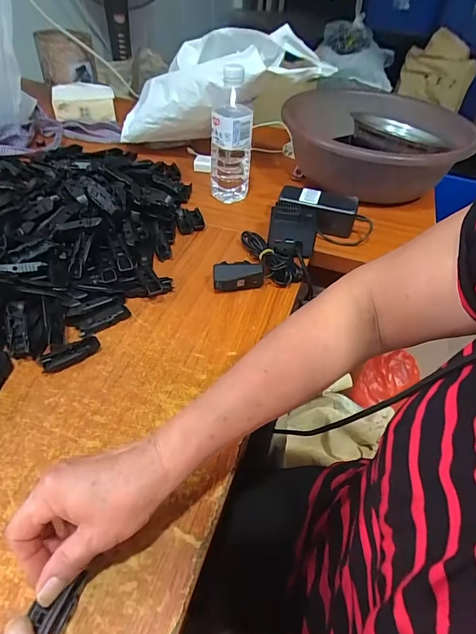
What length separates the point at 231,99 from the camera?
643 millimetres

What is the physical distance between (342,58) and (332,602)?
194.3 cm

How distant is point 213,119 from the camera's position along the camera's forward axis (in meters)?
0.63

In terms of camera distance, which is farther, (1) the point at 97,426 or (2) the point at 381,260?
(1) the point at 97,426

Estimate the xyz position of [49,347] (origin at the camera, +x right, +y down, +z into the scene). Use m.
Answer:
(-0.212, 0.035, 0.444)

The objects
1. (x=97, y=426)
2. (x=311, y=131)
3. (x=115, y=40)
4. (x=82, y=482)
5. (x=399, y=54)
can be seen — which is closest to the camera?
(x=82, y=482)

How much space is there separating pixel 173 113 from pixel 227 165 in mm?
160

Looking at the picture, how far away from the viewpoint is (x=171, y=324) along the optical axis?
505 millimetres

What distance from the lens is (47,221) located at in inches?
21.29

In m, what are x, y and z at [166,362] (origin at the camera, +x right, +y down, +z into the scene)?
(-0.084, 0.054, 0.462)

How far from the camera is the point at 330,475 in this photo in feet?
1.51

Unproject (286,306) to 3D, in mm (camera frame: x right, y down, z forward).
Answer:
(67, -15, 542)

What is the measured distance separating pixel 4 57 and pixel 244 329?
0.74 metres

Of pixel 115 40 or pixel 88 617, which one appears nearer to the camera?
pixel 88 617

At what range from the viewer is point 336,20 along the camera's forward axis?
1.74 metres

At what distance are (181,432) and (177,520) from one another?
104 mm

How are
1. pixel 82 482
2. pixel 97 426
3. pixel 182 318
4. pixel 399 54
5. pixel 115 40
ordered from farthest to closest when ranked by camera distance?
pixel 399 54 → pixel 115 40 → pixel 182 318 → pixel 97 426 → pixel 82 482

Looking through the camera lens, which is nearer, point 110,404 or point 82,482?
point 82,482

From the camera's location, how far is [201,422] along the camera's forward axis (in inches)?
11.78

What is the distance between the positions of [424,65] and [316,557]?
231.7 centimetres

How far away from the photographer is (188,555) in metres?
0.32

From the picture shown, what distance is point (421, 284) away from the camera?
0.28m

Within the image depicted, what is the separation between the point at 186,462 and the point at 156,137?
722 mm
